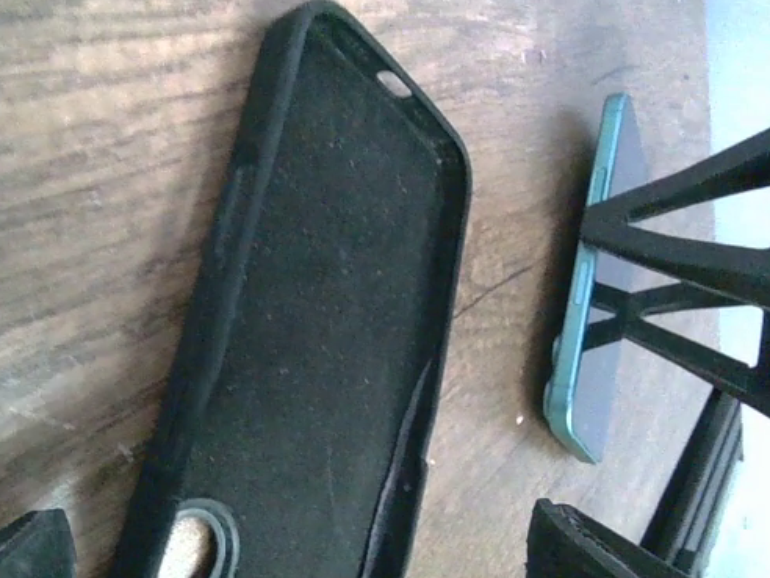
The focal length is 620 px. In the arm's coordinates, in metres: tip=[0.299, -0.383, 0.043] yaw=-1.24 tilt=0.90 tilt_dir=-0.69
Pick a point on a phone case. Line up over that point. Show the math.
Phone case: at (295, 425)
Spot straight below the gripper: (190, 507)
Offset right in the picture ≈ 0.026 m
Offset up in the picture ≈ 0.012 m
Picture right, in the arm's axes = (cos(yaw), sin(yaw)) = (cos(-1.24), sin(-1.24)) = (0.325, -0.946)
Picture up, in the arm's axes = (-sin(yaw), cos(yaw)) = (0.946, 0.325)
Move = offset right · picture right + offset up · picture up = 0.026 · (0.325, -0.946) + 0.012 · (0.946, 0.325) = (0.020, -0.021) m
Goal = tip + move = (0.299, -0.383) + (0.020, -0.021) = (0.319, -0.404) m
Length of the move = √(0.020² + (-0.021)²) = 0.029 m
Lined up before moving (within 0.02 m)? 0.029 ≥ 0.02, so no
